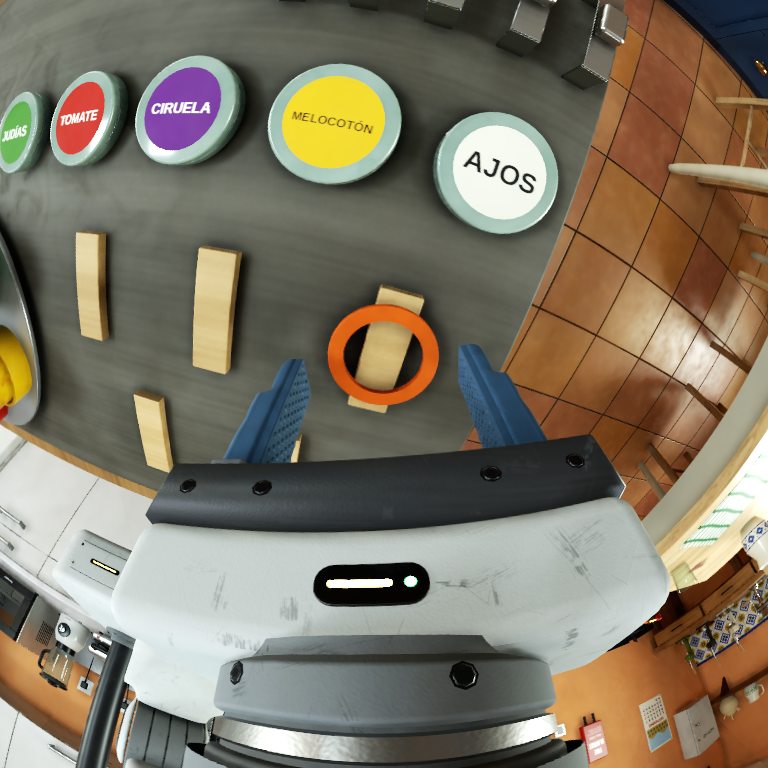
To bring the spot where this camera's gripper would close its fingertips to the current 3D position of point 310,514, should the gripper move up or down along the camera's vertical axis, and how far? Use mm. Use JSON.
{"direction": "down", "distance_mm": 33}

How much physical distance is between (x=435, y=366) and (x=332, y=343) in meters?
0.054

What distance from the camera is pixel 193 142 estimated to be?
11.4 centimetres

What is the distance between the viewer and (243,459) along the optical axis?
0.323ft

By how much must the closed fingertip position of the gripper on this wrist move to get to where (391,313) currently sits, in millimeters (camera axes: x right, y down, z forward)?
(4, -27, -1)

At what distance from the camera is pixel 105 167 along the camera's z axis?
0.401 feet

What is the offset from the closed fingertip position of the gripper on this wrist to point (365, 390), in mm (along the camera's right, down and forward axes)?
(-9, 10, 21)

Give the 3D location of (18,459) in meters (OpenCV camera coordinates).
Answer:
(-1.934, 0.400, 1.046)

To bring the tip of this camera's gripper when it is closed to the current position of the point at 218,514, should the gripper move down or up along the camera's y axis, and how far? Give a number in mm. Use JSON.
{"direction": "down", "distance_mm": 35}

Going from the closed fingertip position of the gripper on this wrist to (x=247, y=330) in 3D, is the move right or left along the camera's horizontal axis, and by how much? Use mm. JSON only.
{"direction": "left", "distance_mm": 74}

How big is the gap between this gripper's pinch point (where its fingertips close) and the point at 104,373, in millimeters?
202

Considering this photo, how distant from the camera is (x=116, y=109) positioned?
3.88 inches

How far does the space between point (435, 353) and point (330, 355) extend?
53mm

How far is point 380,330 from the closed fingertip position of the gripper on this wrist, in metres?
0.021

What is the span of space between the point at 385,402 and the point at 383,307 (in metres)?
0.054

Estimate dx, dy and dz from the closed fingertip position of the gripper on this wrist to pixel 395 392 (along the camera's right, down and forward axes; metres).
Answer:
(0.007, 0.011, 0.021)

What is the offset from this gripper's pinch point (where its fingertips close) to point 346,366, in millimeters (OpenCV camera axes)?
(-20, -3, 26)

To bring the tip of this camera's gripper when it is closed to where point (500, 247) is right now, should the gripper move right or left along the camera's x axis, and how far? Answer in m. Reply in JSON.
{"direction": "right", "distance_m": 0.059}

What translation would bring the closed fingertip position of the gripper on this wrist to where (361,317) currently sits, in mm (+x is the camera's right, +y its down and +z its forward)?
(-10, -25, 0)

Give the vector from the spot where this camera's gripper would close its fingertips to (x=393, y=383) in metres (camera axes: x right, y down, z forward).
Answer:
(0.006, 0.007, 0.022)
